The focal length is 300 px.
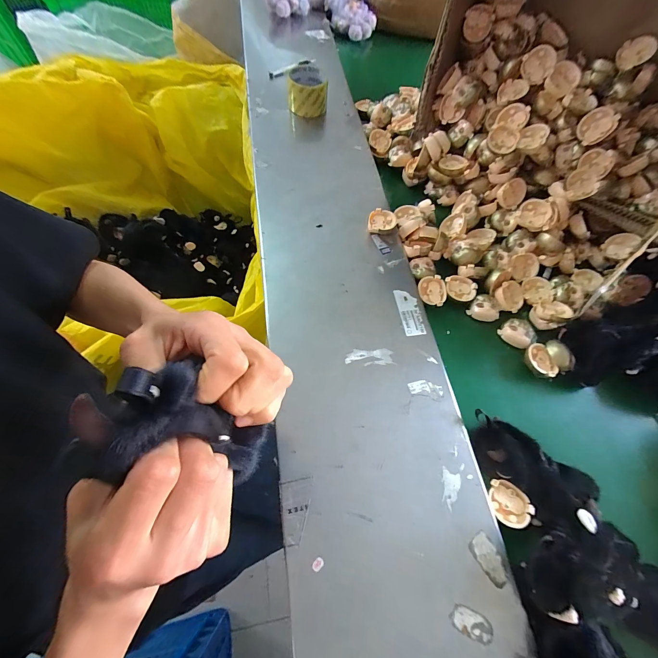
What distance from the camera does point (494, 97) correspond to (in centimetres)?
54.3

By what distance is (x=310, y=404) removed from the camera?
397mm

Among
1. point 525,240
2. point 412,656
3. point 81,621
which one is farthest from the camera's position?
point 525,240

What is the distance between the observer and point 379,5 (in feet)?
2.83

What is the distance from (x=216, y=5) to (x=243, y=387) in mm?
1432

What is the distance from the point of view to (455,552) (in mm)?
332

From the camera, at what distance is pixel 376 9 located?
0.89 meters

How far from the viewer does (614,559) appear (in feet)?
1.01

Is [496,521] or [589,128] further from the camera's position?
[589,128]

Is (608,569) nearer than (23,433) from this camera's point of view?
No

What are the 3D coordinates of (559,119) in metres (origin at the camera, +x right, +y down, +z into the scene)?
(0.382, -0.348, 0.504)

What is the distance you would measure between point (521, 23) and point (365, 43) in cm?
49.9

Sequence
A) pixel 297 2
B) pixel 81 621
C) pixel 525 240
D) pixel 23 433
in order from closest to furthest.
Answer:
pixel 81 621, pixel 23 433, pixel 525 240, pixel 297 2

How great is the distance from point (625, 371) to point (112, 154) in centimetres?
115.1

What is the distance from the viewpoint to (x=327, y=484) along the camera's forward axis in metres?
0.35

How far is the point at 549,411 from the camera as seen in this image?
0.43 metres

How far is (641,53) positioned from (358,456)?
0.75m

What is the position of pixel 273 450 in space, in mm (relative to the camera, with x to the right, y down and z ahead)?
(-79, 173, 431)

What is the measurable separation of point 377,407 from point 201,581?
357mm

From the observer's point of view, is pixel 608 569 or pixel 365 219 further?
pixel 365 219

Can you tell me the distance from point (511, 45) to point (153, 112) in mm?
787

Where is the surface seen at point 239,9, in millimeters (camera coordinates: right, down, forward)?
(-284, -1015, 968)

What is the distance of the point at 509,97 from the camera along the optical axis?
531 millimetres
